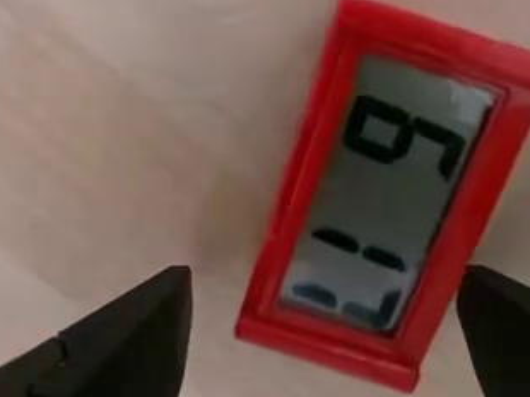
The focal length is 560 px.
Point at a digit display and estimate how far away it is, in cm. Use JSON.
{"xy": [414, 120], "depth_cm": 8.6}
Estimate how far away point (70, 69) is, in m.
0.103
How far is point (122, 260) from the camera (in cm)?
11.6
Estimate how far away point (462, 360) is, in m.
0.116
